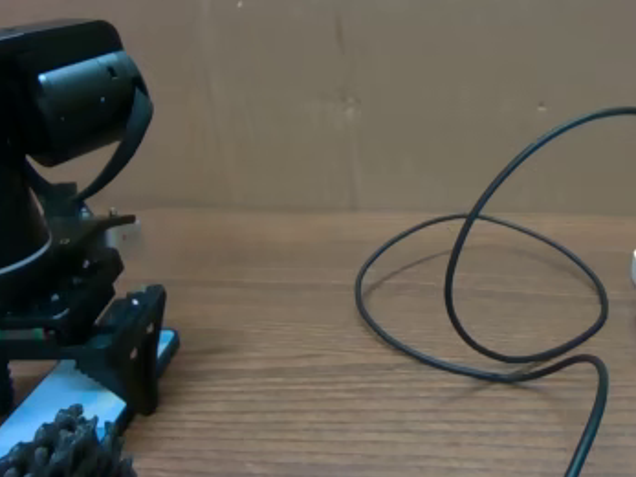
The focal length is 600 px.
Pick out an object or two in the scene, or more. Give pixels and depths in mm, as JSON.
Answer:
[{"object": "brown cardboard wall", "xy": [438, 19], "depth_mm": 542}]

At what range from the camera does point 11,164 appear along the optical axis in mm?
324

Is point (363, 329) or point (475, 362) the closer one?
point (475, 362)

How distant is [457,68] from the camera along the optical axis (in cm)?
55.5

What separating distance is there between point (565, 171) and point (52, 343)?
462 millimetres

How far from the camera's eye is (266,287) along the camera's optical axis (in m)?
0.523

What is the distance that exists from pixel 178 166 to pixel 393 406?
432mm

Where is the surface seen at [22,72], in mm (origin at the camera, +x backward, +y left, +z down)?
(-309, 139, -80)

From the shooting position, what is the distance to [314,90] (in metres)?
0.612

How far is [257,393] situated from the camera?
39.8 cm

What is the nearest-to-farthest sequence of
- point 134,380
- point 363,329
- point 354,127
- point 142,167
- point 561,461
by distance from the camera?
point 561,461
point 134,380
point 363,329
point 354,127
point 142,167

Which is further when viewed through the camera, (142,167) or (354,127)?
(142,167)

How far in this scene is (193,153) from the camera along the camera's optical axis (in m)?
0.689

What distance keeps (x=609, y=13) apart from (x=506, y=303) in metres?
0.276

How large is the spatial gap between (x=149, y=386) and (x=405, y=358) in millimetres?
164

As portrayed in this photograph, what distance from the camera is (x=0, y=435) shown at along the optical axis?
0.385m

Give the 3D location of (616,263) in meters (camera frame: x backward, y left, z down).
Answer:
(-0.478, -0.256, 0.021)

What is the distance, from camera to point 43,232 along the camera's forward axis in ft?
1.131
